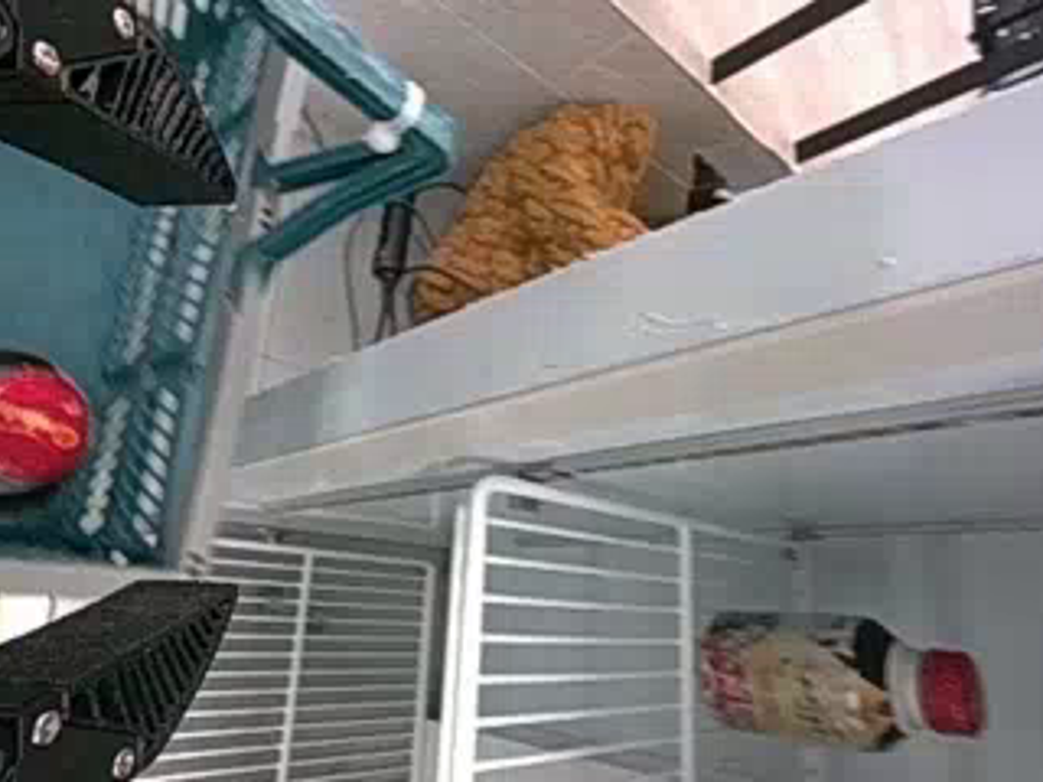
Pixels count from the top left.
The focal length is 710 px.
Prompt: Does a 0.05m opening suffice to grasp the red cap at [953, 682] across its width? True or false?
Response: True

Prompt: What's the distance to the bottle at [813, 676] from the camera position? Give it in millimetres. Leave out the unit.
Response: 349

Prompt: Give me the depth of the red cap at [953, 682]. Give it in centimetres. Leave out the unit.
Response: 32.2

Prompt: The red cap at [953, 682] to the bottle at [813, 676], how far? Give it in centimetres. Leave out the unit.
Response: 5.9

